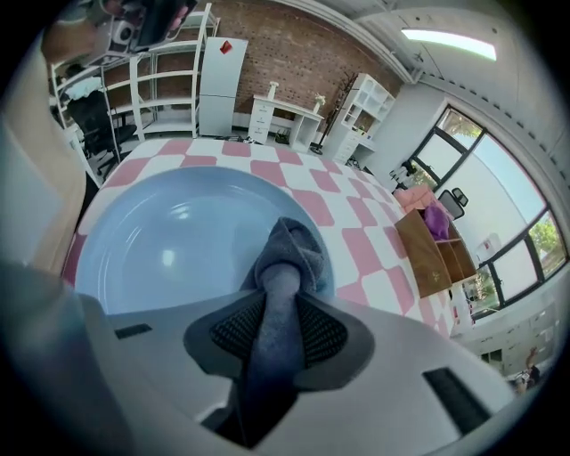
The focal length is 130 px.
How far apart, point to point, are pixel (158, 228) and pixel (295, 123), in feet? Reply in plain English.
The distance of pixel (158, 228) from pixel (295, 123) is about 9.7 feet.
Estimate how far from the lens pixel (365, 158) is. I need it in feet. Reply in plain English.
The depth of pixel (365, 158) is 9.4 feet.
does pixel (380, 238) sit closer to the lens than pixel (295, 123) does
yes
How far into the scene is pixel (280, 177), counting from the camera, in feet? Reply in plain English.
From the lens, pixel (280, 177) is about 0.9 feet away.
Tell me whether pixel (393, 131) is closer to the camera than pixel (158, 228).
no
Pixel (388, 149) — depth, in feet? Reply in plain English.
The range from the camera to pixel (388, 149) is 8.2 feet.
